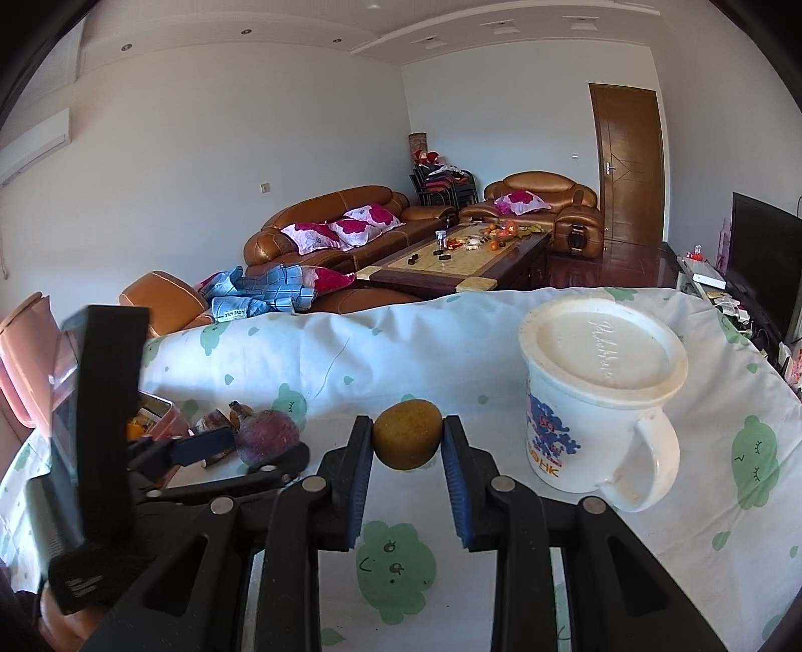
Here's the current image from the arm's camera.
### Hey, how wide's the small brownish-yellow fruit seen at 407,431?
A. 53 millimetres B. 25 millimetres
B.

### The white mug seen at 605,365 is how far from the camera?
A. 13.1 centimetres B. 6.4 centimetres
A.

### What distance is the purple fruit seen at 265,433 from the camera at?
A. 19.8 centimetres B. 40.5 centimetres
A.

